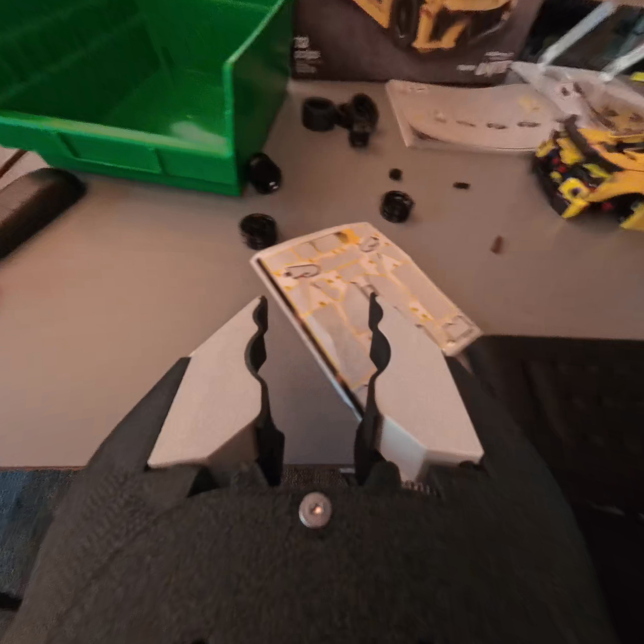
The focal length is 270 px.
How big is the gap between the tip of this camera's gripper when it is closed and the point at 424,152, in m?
0.302

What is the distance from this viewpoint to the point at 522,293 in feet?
0.768

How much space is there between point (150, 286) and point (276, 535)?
0.210m

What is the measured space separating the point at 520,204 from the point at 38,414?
1.473 ft

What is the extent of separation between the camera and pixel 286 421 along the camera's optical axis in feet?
0.541

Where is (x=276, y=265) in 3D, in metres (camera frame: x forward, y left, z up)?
(0.198, 0.034, 0.042)

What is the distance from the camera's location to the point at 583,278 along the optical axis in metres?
0.250

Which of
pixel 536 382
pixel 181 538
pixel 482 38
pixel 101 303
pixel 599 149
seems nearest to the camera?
pixel 181 538

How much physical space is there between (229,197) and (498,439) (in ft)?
0.925

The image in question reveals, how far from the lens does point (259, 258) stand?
0.661ft

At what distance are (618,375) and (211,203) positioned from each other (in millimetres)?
344

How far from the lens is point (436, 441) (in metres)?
0.065

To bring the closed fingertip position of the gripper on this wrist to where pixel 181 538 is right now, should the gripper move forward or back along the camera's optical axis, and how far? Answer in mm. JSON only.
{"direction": "back", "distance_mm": 107}

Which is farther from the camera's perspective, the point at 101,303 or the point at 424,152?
the point at 424,152

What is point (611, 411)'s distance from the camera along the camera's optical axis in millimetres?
165

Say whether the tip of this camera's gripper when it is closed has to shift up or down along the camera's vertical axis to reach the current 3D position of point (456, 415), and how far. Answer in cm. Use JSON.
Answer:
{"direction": "down", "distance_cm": 3.9}

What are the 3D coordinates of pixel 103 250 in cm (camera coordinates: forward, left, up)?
(21.7, 17.6, 5.8)

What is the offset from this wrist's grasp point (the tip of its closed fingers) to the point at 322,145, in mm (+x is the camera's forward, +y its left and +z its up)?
(174, -1, 199)

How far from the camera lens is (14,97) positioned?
0.742 ft

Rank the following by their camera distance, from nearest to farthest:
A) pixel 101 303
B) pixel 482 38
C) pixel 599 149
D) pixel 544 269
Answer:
1. pixel 101 303
2. pixel 544 269
3. pixel 599 149
4. pixel 482 38

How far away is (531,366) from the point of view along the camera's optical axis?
0.176 meters

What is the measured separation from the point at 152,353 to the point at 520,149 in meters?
0.477

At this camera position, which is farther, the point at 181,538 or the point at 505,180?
the point at 505,180

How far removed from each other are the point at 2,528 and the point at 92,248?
41.08 inches

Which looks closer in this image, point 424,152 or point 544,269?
point 544,269

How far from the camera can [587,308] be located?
0.232 meters

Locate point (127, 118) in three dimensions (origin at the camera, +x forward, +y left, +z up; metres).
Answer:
(0.311, 0.223, 0.234)
